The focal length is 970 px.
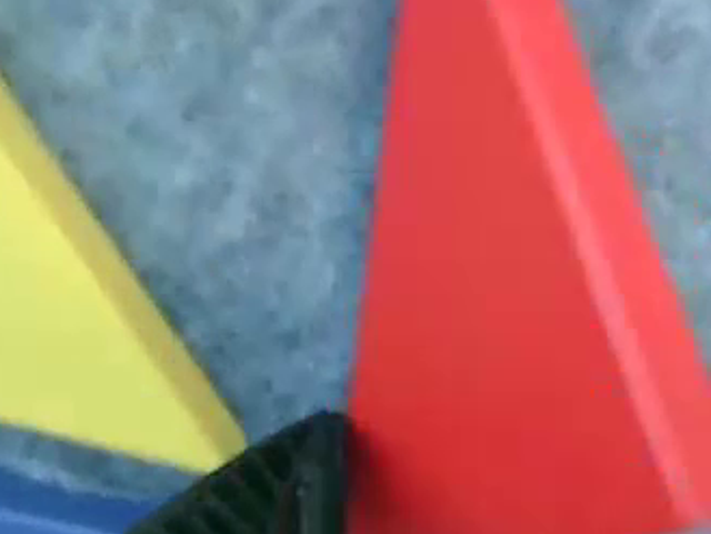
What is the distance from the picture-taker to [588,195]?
0.088 metres

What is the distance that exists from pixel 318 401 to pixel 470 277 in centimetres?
3.3

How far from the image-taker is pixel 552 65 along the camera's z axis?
3.54 inches

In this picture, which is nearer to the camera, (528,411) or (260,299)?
(528,411)

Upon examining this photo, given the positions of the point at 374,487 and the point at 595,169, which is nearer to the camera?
the point at 595,169

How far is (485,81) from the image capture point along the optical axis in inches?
3.57

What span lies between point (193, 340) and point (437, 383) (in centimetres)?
3.3

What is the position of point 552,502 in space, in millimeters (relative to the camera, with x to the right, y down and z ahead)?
(20, 23, 96)

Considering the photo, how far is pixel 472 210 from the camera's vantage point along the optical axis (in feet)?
0.315

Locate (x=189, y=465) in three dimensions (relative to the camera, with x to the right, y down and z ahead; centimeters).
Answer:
(-2.0, 2.4, 11.7)

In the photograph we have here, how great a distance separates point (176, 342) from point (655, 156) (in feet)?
0.197

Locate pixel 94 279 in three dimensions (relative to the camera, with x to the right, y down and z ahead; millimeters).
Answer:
(-29, 1, 109)

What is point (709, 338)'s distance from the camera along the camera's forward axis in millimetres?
115

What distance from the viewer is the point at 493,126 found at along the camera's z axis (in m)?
0.091

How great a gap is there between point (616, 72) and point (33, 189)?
0.063 meters

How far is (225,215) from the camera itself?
0.114 meters

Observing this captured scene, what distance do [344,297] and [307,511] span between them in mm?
25

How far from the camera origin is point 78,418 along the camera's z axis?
116 mm

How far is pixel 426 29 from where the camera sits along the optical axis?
95 mm
